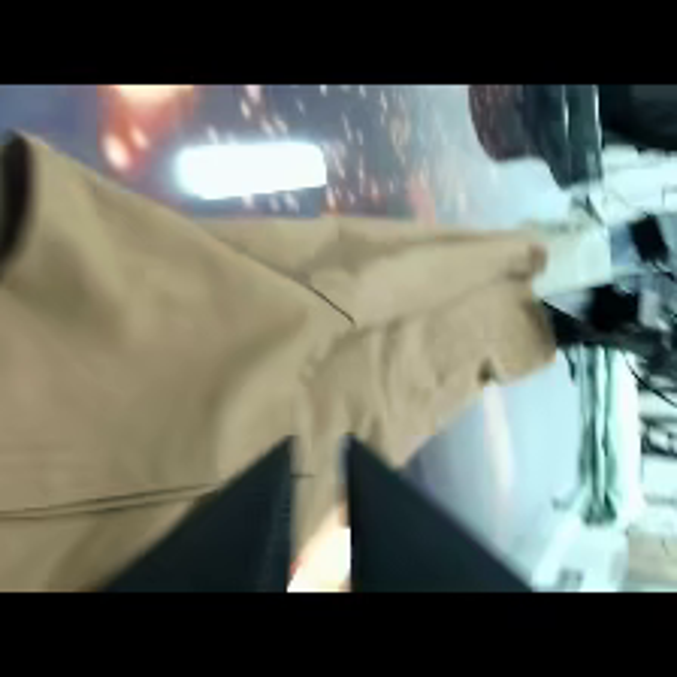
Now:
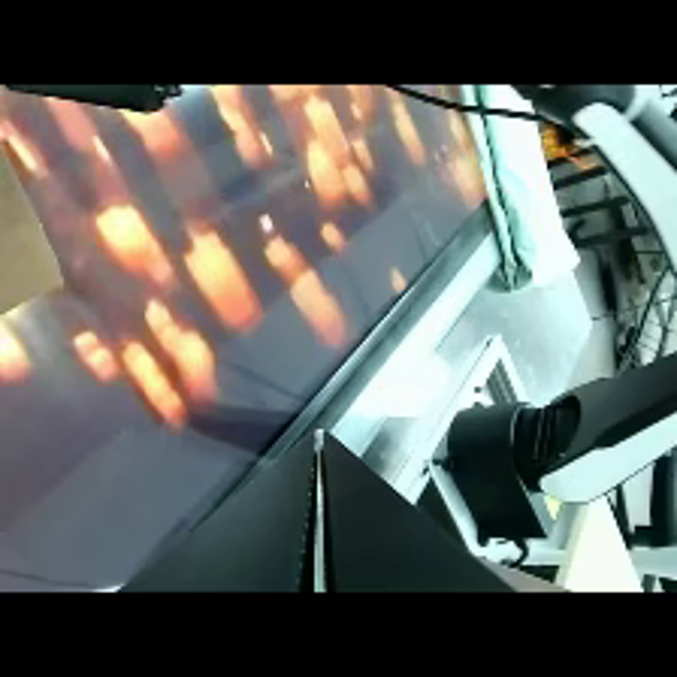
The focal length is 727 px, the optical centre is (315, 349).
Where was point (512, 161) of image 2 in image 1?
[620, 414]
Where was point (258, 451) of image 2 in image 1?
out of view
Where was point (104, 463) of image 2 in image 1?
out of view
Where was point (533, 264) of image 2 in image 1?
[620, 511]
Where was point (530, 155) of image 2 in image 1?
[631, 410]
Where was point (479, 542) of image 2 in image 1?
out of view
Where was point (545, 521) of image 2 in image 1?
out of view
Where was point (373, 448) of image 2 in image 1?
out of view
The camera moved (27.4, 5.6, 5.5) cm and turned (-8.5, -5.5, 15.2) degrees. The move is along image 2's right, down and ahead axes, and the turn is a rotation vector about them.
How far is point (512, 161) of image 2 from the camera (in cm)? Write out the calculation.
In image 1: (620, 414)
Lens distortion: small
Corrected for the turn = (620, 414) rotated by (8.5, 5.5, -15.2) degrees = (700, 211)
Parallax in x = 700 - 512 = 188 px
Pixels from centre = 700 - 315 = 385 px
Depth = (focal length * move right - pixels from centre * move ahead) / parallax = (727 * 27.4 - 385 * 5.5) / 188 = (19919.8 - 2117.5) / 188 = 17802.3 / 188 = 94.7 cm
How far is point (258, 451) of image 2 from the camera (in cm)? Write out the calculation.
In image 1: out of view, so can't triangulate
Depth by eye ~ 56.0 cm
